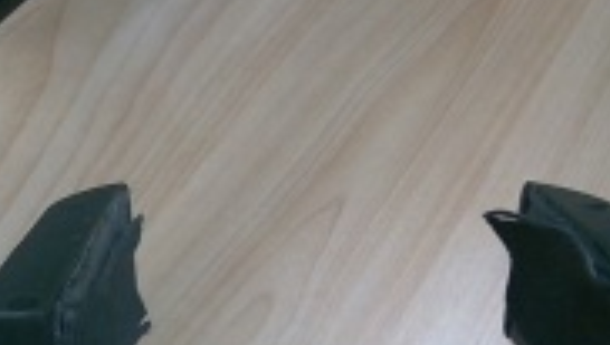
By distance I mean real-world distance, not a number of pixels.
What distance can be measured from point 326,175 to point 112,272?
190mm

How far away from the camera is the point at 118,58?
278 mm

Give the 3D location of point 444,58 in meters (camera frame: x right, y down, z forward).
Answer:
(0.059, -0.048, 0.323)

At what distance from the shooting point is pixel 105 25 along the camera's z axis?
283mm

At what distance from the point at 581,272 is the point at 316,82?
21.5cm

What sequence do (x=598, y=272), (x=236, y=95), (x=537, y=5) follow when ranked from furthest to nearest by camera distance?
1. (x=537, y=5)
2. (x=236, y=95)
3. (x=598, y=272)

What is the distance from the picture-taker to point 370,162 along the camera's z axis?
28.7cm

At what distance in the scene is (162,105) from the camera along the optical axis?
274 mm

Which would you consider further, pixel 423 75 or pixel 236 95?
pixel 423 75

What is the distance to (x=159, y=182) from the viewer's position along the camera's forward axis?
10.18 inches

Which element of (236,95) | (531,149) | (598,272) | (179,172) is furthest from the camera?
(531,149)

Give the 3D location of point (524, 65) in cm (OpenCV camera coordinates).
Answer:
(9.7, -4.7, 33.4)

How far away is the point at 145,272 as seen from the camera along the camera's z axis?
0.794 ft

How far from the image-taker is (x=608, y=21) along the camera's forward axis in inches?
14.28

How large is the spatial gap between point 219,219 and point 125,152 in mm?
41

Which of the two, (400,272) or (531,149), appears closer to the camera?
(400,272)

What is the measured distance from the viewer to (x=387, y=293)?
263 millimetres

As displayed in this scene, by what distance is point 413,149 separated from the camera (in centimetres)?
29.6

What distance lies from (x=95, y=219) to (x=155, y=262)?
151 millimetres

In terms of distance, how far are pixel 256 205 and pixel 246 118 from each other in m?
0.036

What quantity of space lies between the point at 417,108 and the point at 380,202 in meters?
0.049

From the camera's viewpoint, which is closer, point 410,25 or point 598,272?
point 598,272

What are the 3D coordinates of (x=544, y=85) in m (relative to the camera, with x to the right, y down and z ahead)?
(0.105, -0.037, 0.332)
